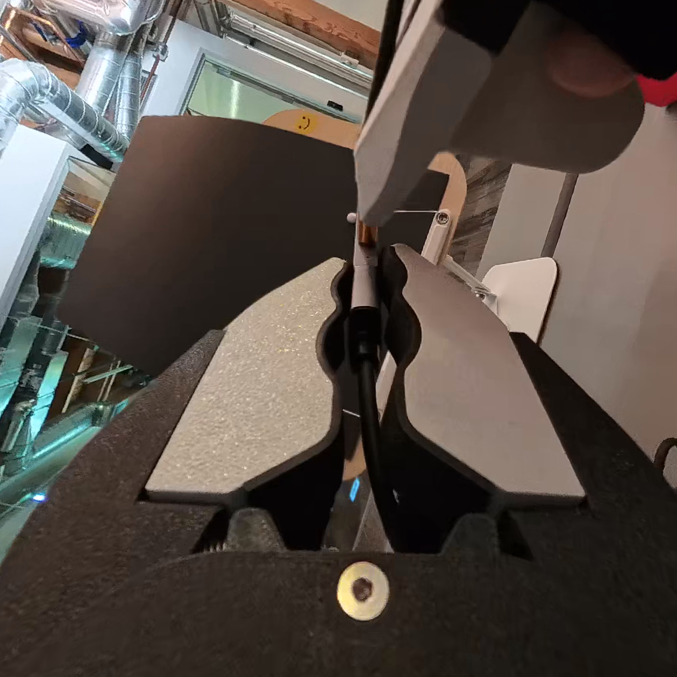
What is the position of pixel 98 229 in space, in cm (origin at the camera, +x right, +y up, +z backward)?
(-29.8, 14.4, -55.6)

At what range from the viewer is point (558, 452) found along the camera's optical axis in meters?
0.07

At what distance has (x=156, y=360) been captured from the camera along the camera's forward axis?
47.1 centimetres

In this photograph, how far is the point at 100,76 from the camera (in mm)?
2982

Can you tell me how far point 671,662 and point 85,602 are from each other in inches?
2.54

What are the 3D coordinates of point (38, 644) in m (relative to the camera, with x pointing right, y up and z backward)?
(-0.032, -0.032, -0.054)

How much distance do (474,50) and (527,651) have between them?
0.302ft

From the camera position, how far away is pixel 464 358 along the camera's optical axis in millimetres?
87

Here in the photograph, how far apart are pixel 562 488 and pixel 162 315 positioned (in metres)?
0.47

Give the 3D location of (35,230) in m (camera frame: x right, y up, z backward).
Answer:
(-1.715, 0.654, -2.555)

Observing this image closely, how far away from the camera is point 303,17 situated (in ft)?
8.33

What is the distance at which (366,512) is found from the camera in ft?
9.85

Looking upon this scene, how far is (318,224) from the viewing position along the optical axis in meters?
0.43

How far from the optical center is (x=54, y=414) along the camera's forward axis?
207.42 inches

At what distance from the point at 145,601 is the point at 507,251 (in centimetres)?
56.3

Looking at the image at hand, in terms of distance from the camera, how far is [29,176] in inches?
97.55
